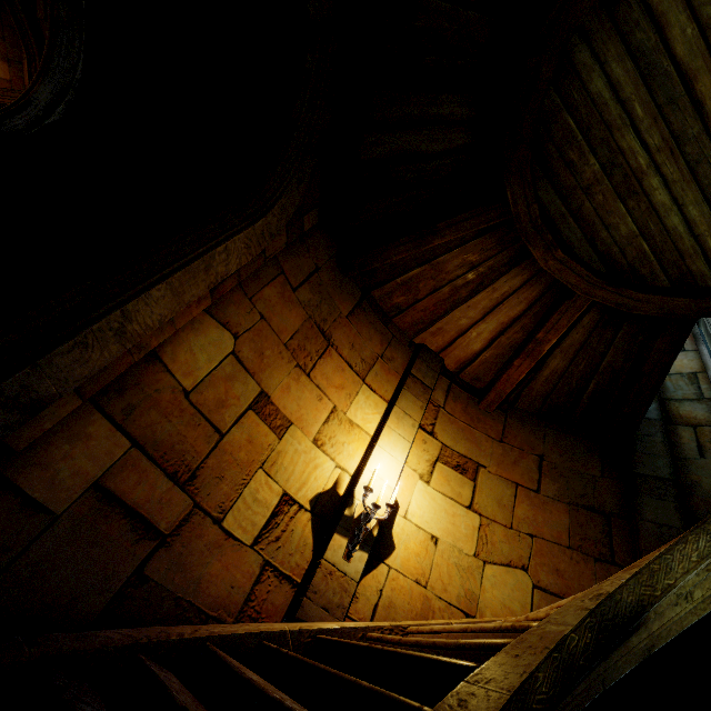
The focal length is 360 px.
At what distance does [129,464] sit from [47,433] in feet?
2.05

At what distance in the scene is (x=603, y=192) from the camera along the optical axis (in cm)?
362

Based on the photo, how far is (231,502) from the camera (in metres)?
3.49

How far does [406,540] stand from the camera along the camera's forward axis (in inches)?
170

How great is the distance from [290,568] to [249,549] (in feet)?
1.60

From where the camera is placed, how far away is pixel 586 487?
5.16 metres

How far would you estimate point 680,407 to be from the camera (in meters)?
5.81

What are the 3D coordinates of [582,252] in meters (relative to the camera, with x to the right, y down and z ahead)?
(2.59, -1.17, 4.05)

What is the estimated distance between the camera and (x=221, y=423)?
3.58m

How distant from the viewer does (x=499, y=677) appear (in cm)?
154

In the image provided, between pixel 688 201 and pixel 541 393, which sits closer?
pixel 688 201

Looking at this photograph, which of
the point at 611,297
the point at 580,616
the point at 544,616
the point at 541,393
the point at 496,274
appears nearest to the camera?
the point at 580,616

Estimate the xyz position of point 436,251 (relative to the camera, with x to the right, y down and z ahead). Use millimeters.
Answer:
(1143, -1475, 5047)

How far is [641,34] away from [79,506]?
18.8ft

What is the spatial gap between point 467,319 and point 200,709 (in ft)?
16.7

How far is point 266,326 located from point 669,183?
4.31m

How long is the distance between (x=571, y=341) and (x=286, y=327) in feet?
13.1

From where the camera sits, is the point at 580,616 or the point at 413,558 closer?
the point at 580,616

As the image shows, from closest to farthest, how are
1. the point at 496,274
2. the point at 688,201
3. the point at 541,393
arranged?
the point at 688,201 < the point at 496,274 < the point at 541,393

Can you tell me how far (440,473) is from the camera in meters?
5.05

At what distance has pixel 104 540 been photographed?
271 centimetres

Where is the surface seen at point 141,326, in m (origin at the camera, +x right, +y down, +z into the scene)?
(-1.69, -0.23, 2.82)

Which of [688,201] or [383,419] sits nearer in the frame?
[688,201]
